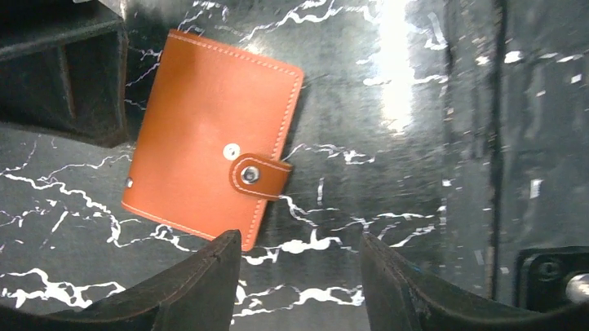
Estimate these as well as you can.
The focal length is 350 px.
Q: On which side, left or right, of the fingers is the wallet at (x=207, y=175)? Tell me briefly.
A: Aligning the TCP with the wallet at (x=207, y=175) requires a shift to the left.
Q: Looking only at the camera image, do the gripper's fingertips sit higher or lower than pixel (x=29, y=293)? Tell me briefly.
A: The gripper's fingertips are higher in the camera image.
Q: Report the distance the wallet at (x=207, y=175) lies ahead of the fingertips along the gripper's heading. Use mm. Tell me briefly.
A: To be level with the wallet at (x=207, y=175), the gripper must still advance 53 mm.
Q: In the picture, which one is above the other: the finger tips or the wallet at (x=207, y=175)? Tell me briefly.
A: The wallet at (x=207, y=175) appears above the finger tips in the picture.
